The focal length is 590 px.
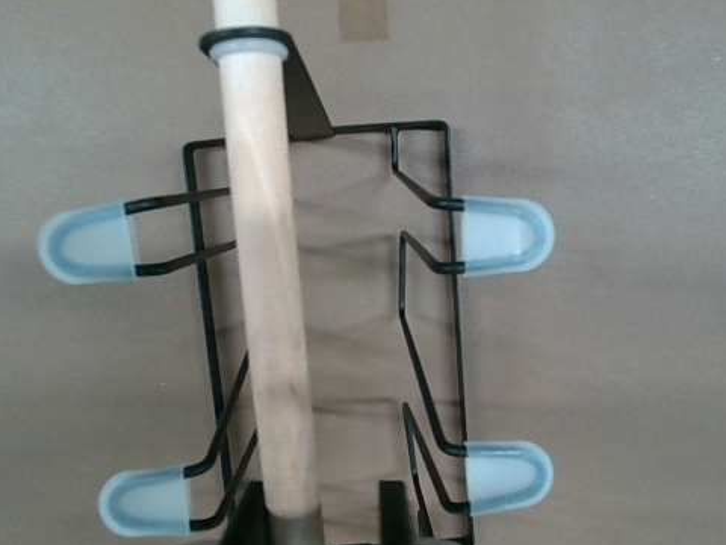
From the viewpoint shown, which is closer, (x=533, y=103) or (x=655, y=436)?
(x=533, y=103)

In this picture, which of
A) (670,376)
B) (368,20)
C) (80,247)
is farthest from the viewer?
(670,376)

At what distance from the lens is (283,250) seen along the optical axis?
0.13 m

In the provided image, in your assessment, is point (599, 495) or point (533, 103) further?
point (599, 495)

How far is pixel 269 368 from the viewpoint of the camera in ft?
0.42

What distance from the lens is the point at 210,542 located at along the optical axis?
31.2 centimetres

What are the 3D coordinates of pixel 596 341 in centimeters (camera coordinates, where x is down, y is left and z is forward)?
(3.6, -12.2, 30.4)

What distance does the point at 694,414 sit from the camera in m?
0.31

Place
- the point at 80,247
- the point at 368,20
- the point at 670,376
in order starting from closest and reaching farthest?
the point at 80,247 < the point at 368,20 < the point at 670,376

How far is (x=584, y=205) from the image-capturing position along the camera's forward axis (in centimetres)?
29.6

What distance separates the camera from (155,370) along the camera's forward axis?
0.31 metres

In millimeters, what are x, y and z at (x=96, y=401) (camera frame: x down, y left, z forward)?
(70, 144, 313)

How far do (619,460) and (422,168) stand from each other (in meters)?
0.19

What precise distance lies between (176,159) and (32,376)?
0.462 feet

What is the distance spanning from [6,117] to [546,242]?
0.28 metres

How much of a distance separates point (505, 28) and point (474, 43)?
0.02m

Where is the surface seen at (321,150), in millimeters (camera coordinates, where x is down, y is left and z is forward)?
(-60, 21, 294)

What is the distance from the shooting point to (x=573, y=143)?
0.29 meters

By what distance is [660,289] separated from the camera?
0.30 m

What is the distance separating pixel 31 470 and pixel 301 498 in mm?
254

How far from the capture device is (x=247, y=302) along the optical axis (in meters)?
0.13

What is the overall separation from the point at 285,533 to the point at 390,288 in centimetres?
17.6
